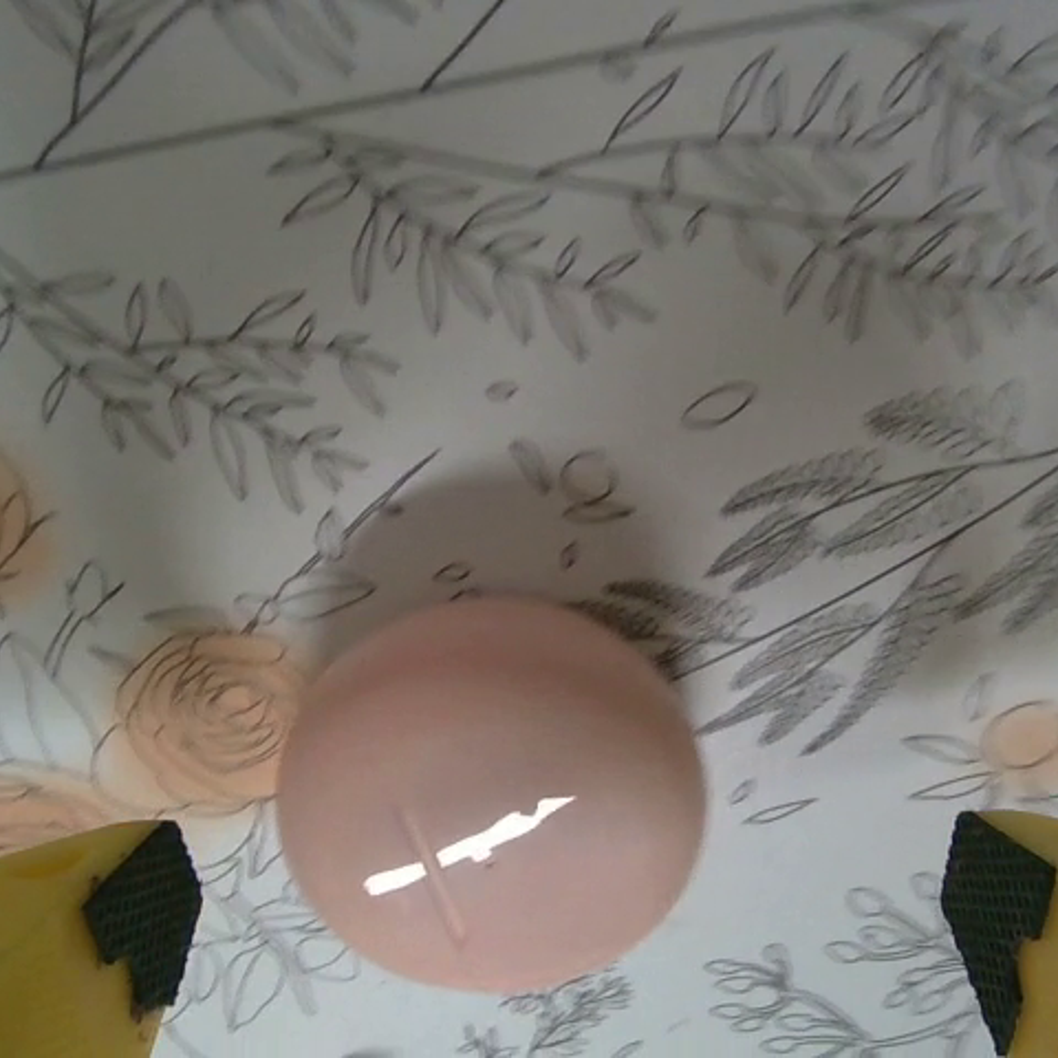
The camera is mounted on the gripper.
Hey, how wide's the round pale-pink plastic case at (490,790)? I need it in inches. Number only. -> 2.0
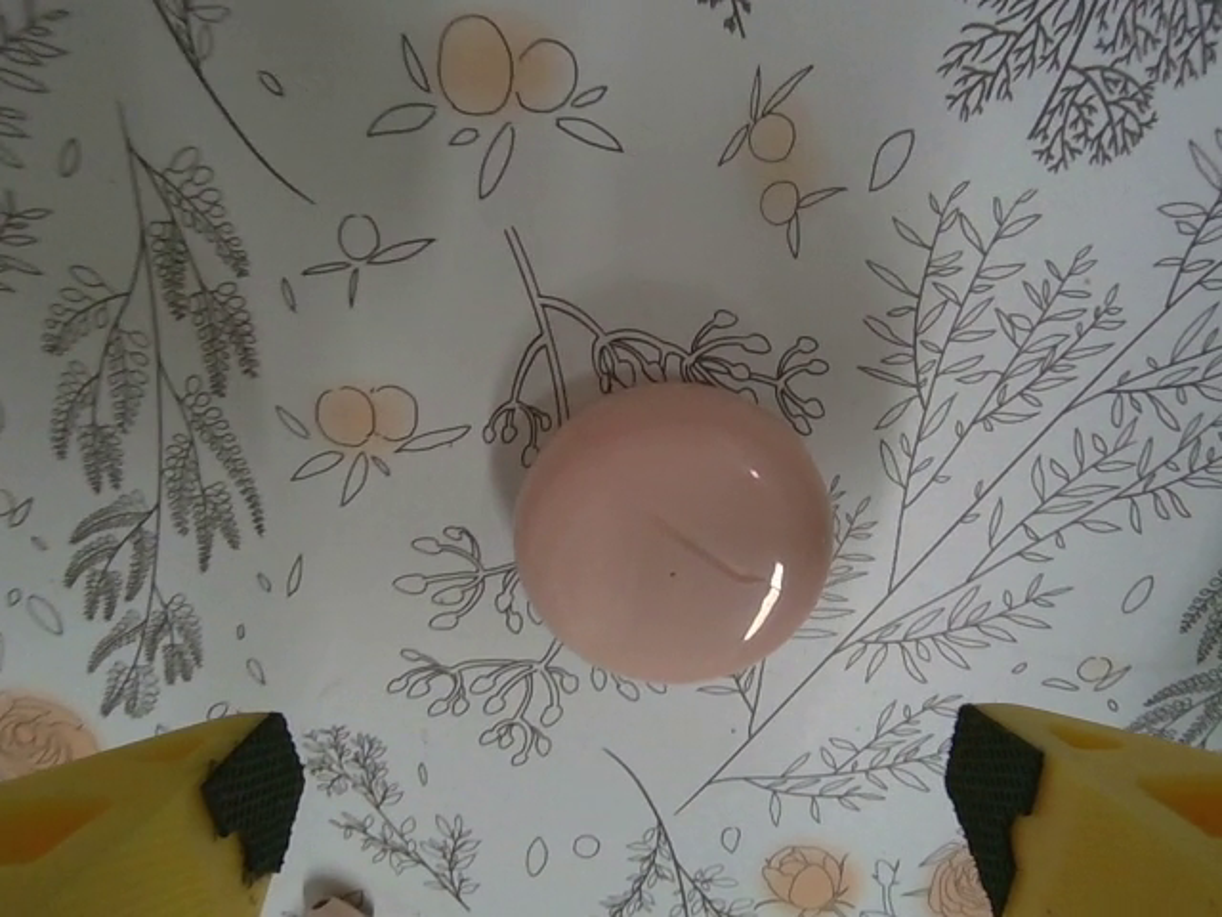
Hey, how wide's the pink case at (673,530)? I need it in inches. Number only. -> 2.0
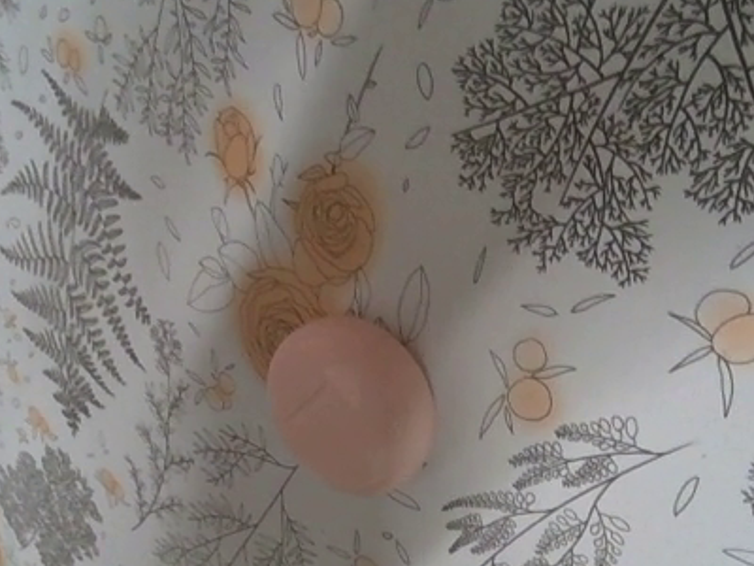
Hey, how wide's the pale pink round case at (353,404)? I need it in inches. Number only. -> 1.9
